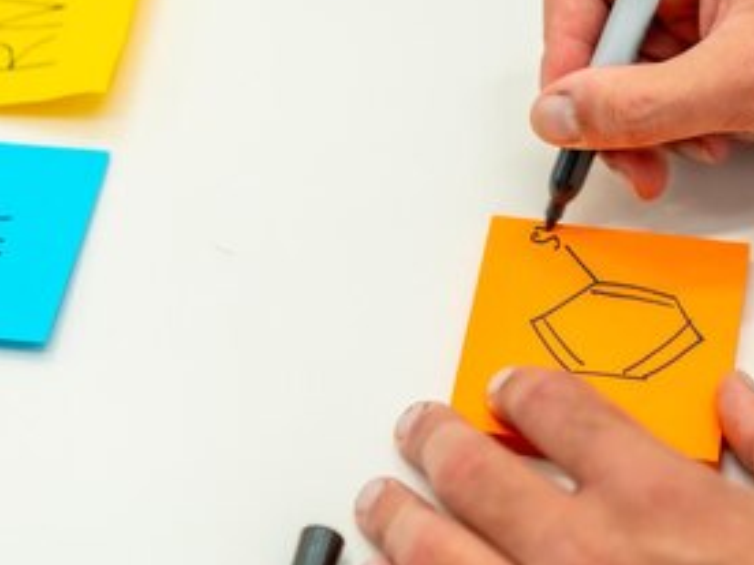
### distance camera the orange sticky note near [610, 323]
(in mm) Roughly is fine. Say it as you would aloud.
six hundred fifty-two millimetres

